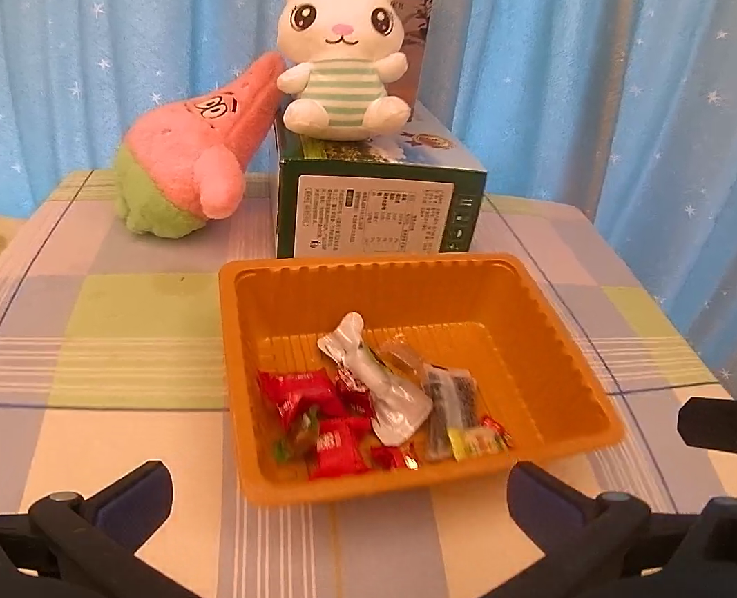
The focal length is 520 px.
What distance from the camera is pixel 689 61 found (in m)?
0.674

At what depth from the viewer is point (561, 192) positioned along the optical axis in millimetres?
817

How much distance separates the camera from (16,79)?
0.805 m

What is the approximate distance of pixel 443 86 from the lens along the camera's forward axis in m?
0.696

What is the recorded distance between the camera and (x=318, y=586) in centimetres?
28.3

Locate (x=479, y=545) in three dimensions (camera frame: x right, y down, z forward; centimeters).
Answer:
(7.8, 16.8, 32.2)

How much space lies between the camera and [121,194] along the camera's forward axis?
0.528 meters

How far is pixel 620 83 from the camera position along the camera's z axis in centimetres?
64.4

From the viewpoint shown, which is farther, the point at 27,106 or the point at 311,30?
the point at 27,106

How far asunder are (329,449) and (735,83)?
84.5cm

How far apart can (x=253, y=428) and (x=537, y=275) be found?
42.2 cm

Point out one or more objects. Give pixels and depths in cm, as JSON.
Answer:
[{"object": "white pouch", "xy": [383, 381], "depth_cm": 38.9}, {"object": "orange plastic tray", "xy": [424, 267], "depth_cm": 45.1}, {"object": "white rabbit plush", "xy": [341, 78], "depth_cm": 45.1}, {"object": "pink plush", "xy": [196, 161], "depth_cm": 49.9}, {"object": "green carton", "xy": [379, 219], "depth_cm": 50.7}, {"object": "dark packet", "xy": [452, 399], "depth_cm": 39.3}]

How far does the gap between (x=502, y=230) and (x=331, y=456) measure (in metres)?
0.449

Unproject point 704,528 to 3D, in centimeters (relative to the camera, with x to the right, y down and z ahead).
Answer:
(6.0, 3.9, 7.0)

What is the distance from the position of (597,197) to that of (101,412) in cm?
74.6

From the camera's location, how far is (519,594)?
0.062m

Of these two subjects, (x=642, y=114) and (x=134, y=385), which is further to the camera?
(x=642, y=114)

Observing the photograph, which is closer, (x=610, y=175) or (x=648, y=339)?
(x=648, y=339)
